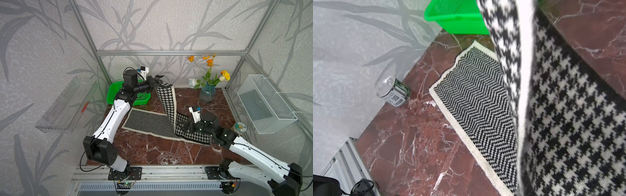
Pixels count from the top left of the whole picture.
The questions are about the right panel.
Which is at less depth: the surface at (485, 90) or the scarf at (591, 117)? scarf at (591, 117)
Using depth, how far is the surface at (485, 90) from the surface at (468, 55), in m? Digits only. 0.15
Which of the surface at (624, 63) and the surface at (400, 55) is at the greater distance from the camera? surface at (400, 55)
